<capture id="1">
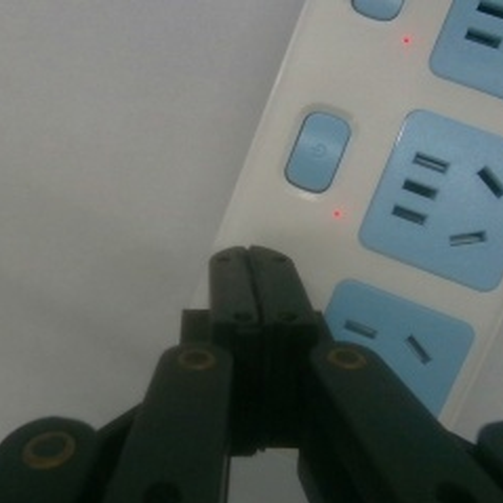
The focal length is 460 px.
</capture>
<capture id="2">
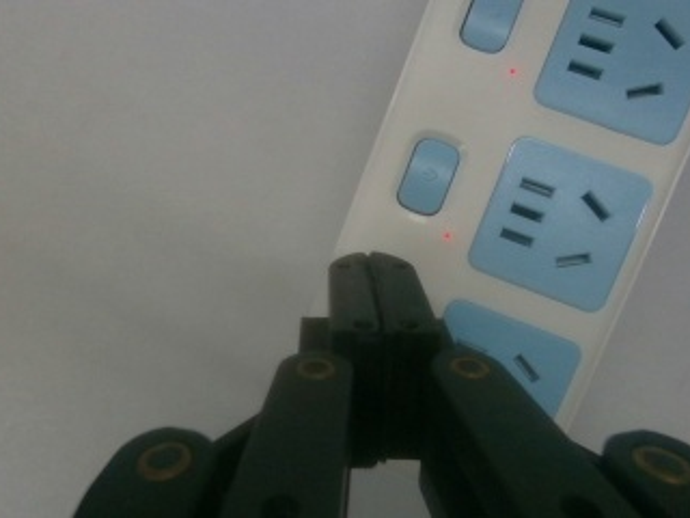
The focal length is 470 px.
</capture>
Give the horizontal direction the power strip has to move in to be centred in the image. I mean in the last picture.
left
